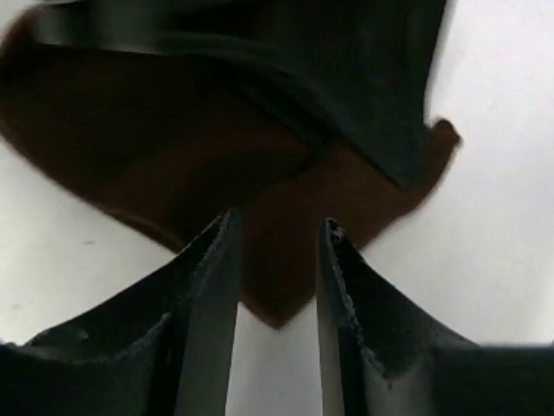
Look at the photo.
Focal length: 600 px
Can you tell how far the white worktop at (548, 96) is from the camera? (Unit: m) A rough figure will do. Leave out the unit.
0.26
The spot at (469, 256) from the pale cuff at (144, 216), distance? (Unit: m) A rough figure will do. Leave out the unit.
Not in this picture
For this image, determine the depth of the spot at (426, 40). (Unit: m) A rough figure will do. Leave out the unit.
0.18
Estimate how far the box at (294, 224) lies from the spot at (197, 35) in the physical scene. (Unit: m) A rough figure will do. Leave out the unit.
Not found
